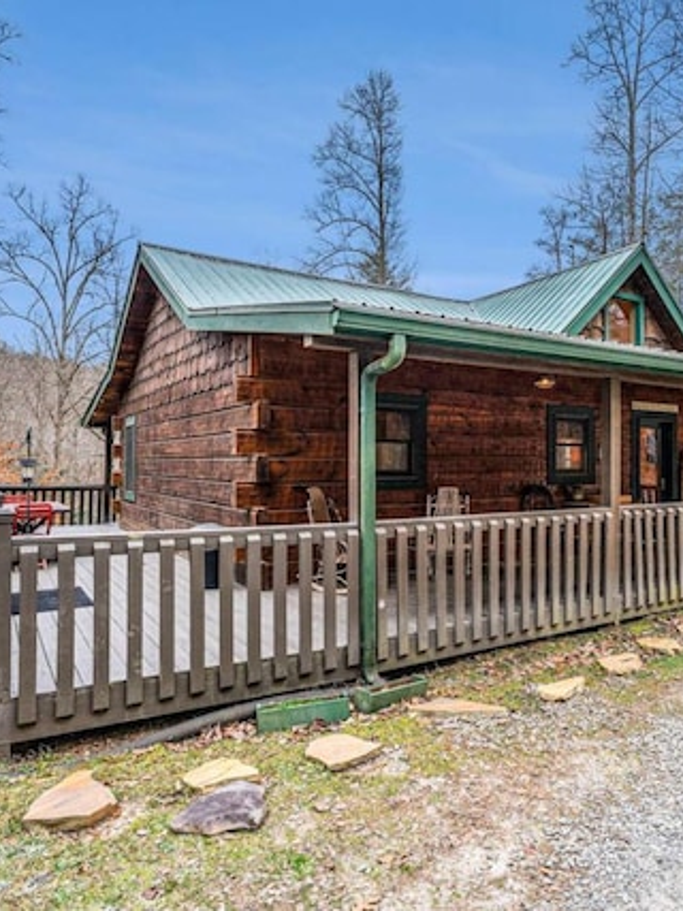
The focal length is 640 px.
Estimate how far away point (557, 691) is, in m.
4.461
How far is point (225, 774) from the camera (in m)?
3.170
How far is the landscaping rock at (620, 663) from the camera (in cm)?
503.9
